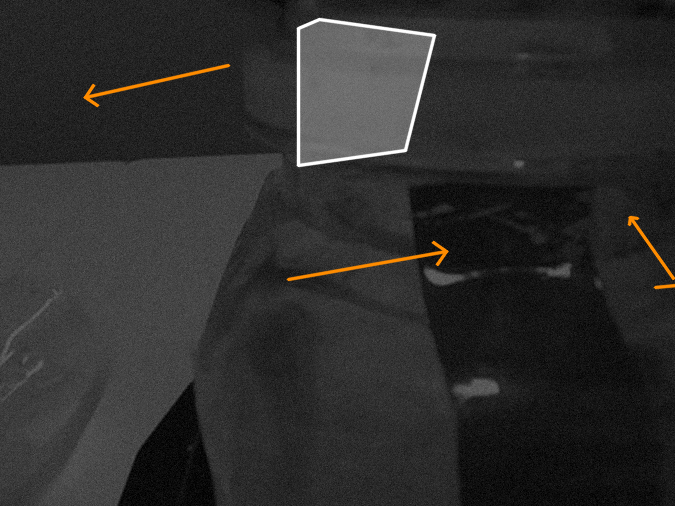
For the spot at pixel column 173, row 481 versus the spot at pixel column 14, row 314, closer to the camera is the spot at pixel column 173, row 481.
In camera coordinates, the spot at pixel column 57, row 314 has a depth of 30 cm.
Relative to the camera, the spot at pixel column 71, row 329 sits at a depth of 30 cm.
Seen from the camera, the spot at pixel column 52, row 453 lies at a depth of 29 cm.
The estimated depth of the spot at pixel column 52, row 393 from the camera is 29 cm.
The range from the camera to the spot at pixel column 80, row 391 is 31 cm.
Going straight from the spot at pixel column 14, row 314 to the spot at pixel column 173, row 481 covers 25 cm.
